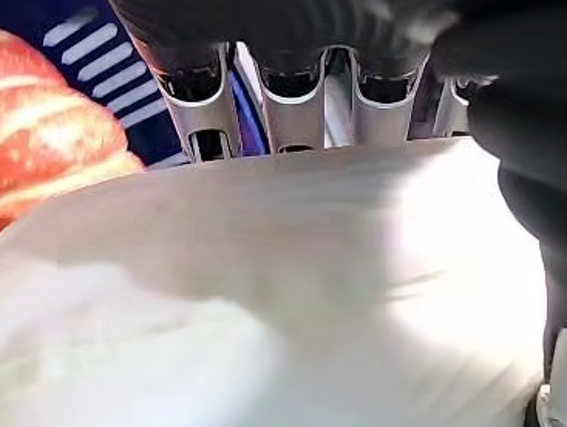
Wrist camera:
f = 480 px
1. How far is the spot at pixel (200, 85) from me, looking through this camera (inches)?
About 4.7 inches
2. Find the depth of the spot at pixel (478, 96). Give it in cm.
About 6.6 centimeters
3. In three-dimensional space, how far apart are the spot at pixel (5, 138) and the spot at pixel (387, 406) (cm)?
About 29.7 centimeters
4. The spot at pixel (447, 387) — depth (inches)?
About 3.8 inches
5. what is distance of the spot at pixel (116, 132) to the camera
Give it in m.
About 0.373 meters
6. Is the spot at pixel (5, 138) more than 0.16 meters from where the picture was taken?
Yep
